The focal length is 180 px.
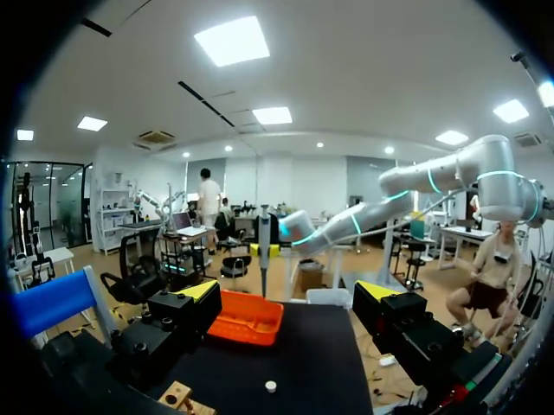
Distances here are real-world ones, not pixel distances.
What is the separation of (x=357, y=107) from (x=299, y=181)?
305.8 centimetres

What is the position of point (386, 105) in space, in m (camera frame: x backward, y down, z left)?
(-2.116, -1.684, -1.530)

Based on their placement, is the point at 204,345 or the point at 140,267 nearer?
the point at 204,345

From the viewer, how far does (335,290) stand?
1665mm

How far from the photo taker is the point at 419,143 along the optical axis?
10.473ft

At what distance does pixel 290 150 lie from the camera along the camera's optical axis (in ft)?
15.764

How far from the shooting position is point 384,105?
6.986 ft

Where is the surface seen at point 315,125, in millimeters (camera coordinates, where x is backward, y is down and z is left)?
(-3323, -1810, -591)

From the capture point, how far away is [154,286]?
110.2cm

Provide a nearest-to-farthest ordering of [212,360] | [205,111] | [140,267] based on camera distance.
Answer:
[212,360]
[140,267]
[205,111]

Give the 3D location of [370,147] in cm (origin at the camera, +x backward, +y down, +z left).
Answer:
(-401.0, -172.2, -211.9)

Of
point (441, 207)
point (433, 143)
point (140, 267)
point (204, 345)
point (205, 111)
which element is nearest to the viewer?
point (204, 345)

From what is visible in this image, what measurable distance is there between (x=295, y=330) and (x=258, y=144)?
14.465 ft

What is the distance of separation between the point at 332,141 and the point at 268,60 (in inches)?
108.74

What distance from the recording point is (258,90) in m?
2.032

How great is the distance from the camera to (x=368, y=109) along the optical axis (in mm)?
2351

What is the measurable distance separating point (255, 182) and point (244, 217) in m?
1.693

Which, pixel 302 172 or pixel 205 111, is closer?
pixel 205 111

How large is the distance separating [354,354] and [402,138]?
14.219 feet

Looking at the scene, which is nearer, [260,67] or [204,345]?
[204,345]

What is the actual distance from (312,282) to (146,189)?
16.061ft

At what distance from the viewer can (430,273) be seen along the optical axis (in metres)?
2.374

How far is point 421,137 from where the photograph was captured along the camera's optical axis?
288.5 centimetres
